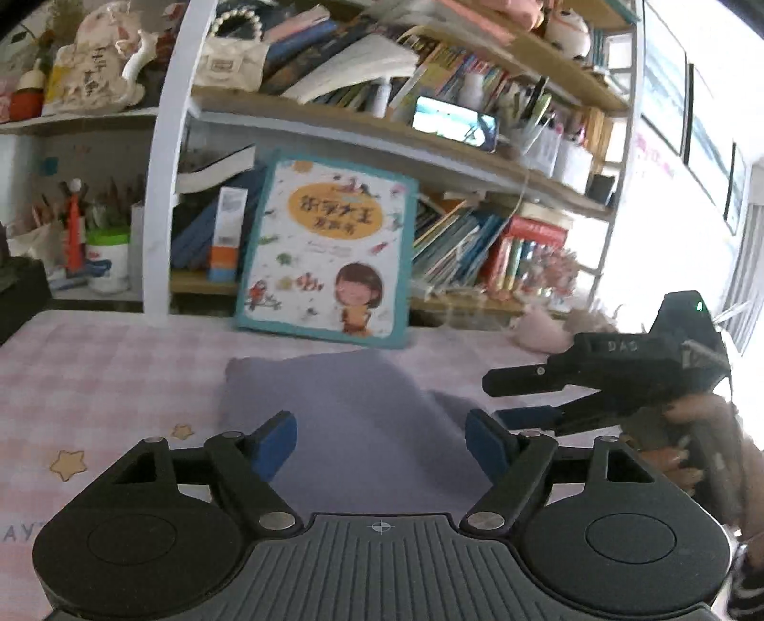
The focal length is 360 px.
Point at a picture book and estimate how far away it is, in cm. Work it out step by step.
Position in the image: (330, 249)
Opposite edges: (249, 238), (411, 260)
Span in the image = √((411 − 249)² + (260 − 238)²) = 163 px
Actual span ≈ 23.8 cm
Distance from the camera = focal length × actual span ÷ span in the image = 360 × 23.8 ÷ 163 = 52.6 cm
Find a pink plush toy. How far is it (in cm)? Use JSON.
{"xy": [545, 330], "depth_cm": 59.7}
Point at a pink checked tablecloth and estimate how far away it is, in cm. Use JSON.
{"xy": [96, 373], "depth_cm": 28.1}
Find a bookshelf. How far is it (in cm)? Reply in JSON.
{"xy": [430, 144], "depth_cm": 52.4}
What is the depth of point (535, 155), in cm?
55.6
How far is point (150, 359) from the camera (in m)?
0.335
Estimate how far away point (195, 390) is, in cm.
31.0
